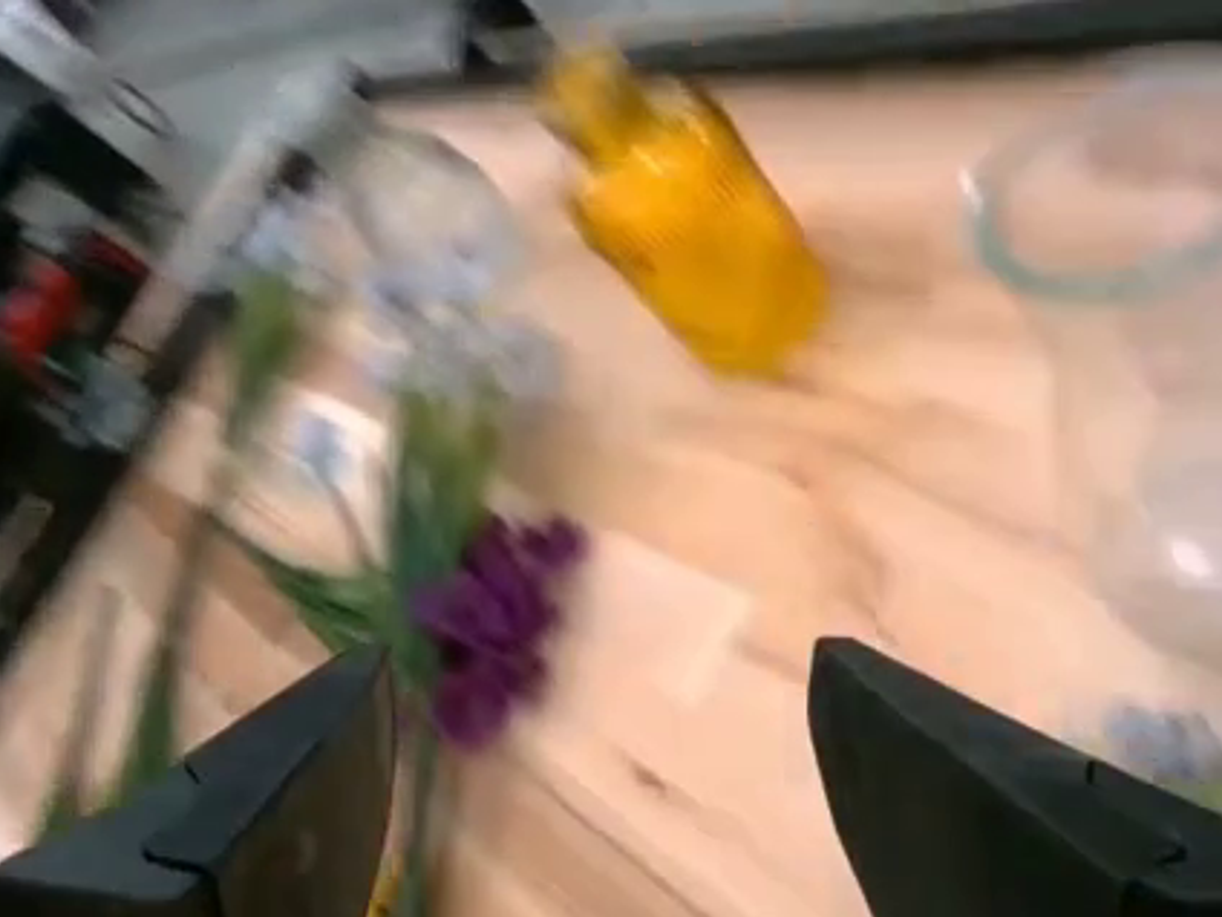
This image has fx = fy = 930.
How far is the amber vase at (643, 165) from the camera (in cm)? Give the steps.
Actual size ≈ 13.5 cm
Endpoints: (547, 64), (810, 339)
Size in pixels = √((810 − 547)² + (339 − 64)²) = 381 px
Depth = focal length × actual size ÷ size in pixels = 930 × 13.5 ÷ 381 = 33.0 cm
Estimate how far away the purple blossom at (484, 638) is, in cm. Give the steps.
Actual size ≈ 9.3 cm
Endpoints: (452, 739), (521, 522)
Size in pixels = √((521 − 452)² + (739 − 522)²) = 228 px
Depth = focal length × actual size ÷ size in pixels = 930 × 9.3 ÷ 228 = 37.9 cm
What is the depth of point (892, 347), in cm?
32.3
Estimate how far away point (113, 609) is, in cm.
58.5
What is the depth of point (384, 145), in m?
0.449
